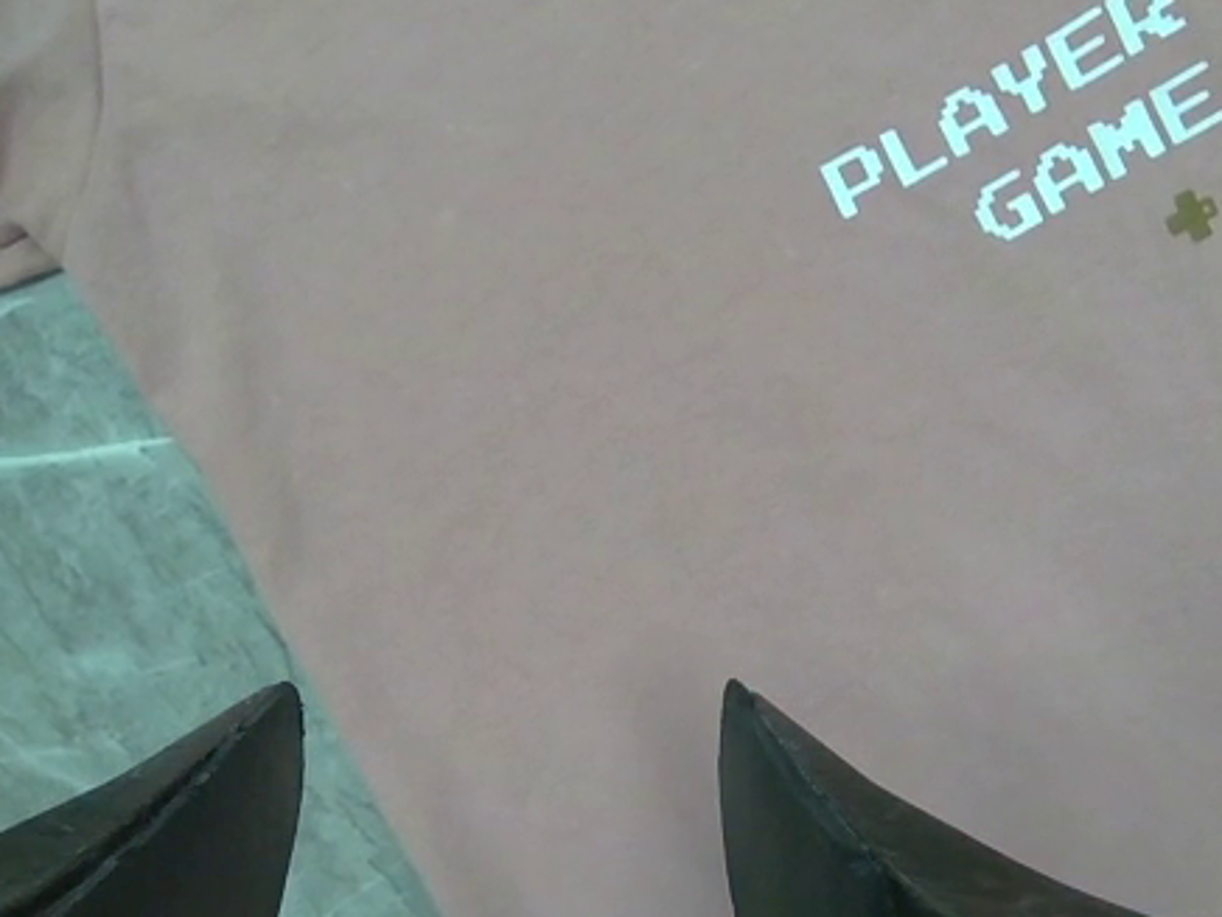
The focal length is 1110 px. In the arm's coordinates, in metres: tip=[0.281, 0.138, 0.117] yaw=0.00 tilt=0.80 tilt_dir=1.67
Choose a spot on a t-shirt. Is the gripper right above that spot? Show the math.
T-shirt: at (878, 318)
Where the gripper would land: (571, 623)
Gap right in the image: about 0.067 m
Gap up in the image: about 0.068 m
Image right, in the arm's axes = (cos(yaw), sin(yaw)) = (cos(0.00), sin(0.00)) = (1.000, 0.000)
Image up, in the arm's axes = (-sin(yaw), cos(yaw)) = (0.000, 1.000)
Move = gap right * image right + gap up * image up = 0.067 * (1.000, 0.000) + 0.068 * (0.000, 1.000) = (0.067, 0.068) m
New position = tip + move = (0.281, 0.138) + (0.067, 0.068) = (0.348, 0.206) m
Length of the move = sqrt(0.067^2 + 0.068^2) = 0.095 m
Lined up (within 0.02 m)? 0.095 >= 0.02, so no
